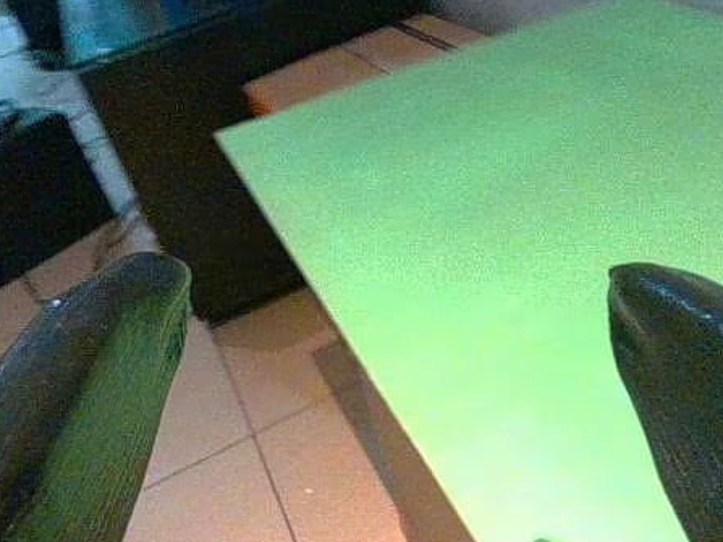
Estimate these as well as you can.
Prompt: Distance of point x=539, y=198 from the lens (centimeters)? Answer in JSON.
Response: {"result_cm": 42.8}

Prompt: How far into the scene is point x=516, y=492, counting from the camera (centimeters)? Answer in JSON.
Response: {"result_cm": 27.6}

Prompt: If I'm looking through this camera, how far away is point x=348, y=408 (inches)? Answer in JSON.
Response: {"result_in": 38.6}

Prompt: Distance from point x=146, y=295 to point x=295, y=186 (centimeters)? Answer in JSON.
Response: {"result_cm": 40.3}

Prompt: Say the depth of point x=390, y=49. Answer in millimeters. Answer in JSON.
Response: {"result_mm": 891}

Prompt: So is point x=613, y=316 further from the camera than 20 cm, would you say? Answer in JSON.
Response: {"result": false}

